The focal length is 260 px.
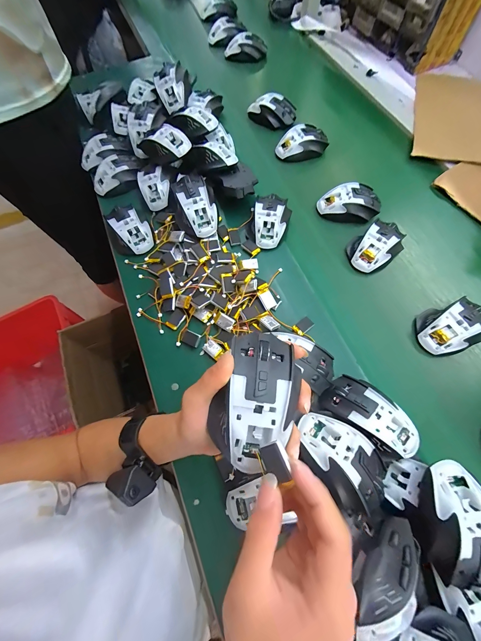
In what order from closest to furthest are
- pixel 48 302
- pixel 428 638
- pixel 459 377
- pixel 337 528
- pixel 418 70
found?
pixel 337 528, pixel 428 638, pixel 459 377, pixel 418 70, pixel 48 302

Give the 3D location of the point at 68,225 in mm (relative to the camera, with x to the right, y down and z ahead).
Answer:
(-453, -250, 675)

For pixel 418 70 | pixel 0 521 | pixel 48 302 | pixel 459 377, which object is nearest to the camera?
pixel 0 521

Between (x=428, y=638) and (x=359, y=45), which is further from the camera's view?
(x=359, y=45)

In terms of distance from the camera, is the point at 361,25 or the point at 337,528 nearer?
the point at 337,528

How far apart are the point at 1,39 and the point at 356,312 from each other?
0.736 metres

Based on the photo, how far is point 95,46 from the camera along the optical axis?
977 mm

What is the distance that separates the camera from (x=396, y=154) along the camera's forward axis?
0.614 m

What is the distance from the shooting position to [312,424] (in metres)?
0.304

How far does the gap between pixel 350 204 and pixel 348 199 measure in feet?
0.037

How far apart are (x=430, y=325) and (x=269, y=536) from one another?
0.380m

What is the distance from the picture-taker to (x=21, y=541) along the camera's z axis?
0.656 feet

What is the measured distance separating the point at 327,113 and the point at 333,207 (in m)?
0.722

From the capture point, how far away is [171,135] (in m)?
0.473

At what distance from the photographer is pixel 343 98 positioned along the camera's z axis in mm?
837

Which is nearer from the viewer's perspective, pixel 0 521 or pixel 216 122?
pixel 0 521

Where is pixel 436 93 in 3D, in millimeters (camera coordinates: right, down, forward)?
(491, -568, 642)

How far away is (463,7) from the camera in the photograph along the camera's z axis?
59.4cm

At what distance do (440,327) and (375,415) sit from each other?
0.190m

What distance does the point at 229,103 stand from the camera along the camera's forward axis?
62.6 cm

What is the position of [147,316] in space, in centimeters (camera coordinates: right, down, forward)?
(-15.3, -0.6, 42.1)

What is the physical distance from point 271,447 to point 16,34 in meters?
0.749

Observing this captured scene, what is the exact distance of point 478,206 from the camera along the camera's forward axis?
504 mm
